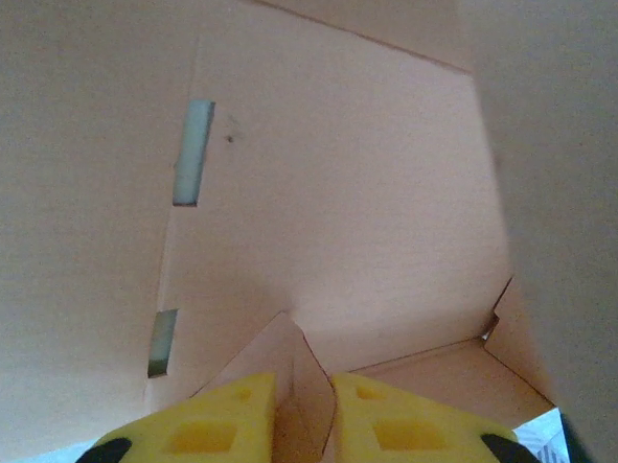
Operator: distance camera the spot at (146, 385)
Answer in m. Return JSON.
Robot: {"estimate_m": 0.101}
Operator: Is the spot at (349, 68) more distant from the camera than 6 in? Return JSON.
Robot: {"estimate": false}
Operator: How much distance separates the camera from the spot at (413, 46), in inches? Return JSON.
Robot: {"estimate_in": 3.4}
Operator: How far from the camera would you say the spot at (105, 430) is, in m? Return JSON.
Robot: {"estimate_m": 0.103}
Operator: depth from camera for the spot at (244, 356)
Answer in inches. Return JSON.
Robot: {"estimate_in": 4.2}
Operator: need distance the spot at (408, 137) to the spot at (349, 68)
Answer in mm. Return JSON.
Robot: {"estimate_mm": 26}
